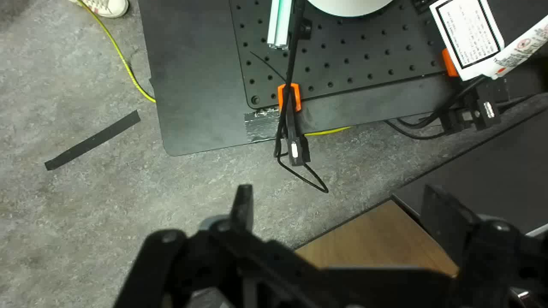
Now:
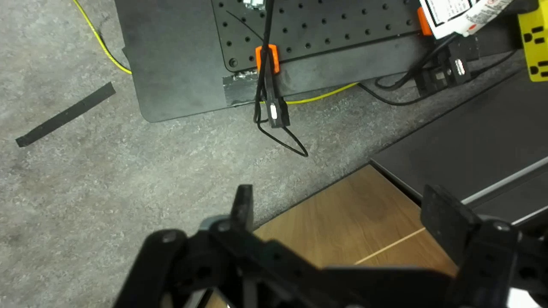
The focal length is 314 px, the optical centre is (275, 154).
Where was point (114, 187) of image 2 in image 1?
[134, 213]
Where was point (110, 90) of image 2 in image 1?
[135, 118]
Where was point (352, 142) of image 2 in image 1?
[373, 175]
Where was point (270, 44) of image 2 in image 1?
[293, 83]
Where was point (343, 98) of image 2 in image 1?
[364, 131]
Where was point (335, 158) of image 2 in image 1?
[356, 192]
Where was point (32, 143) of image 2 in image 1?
[59, 167]
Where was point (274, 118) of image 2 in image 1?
[294, 156]
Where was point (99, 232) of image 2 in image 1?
[116, 258]
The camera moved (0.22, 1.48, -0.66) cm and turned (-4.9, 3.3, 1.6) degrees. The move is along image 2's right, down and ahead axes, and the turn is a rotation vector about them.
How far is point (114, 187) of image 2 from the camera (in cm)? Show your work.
In image 1: (134, 213)
Lens distortion: small
With the camera's turn undone = (134, 213) rotated by (4.9, -3.3, -1.6) degrees = (115, 191)
Shift in y = 191 - 187 = 4 px, too small to triangulate
Depth ≈ 140.2 cm
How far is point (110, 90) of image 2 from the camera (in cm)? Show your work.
In image 1: (135, 118)
Lens distortion: small
With the camera's turn undone = (135, 118) rotated by (4.9, -3.3, -1.6) degrees = (109, 93)
Shift in y = 93 - 90 = 3 px, too small to triangulate
Depth ≈ 134.8 cm
